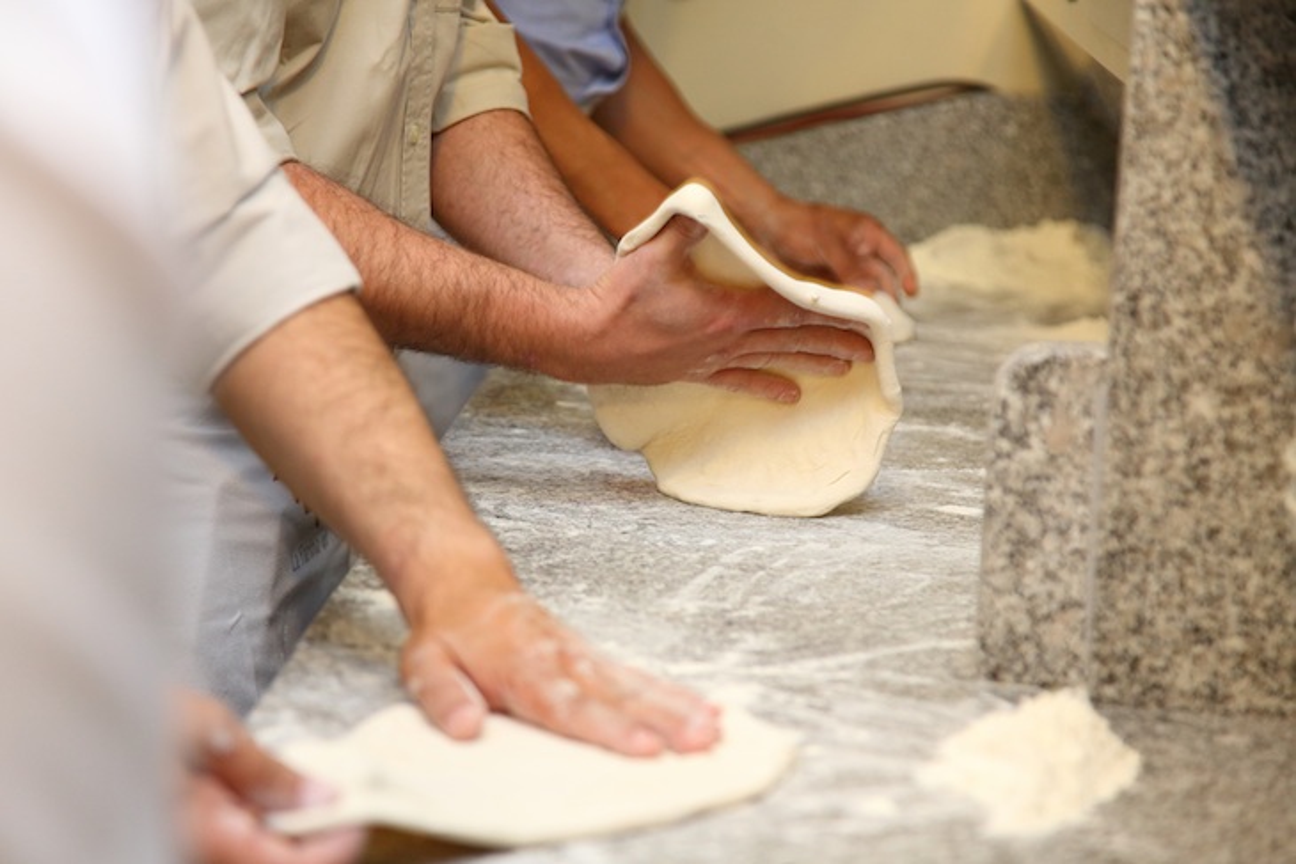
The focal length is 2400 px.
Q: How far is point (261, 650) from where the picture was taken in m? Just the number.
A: 1.9
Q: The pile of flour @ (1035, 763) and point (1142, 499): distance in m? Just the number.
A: 0.2
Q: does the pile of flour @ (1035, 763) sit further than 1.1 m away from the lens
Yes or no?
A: Yes.
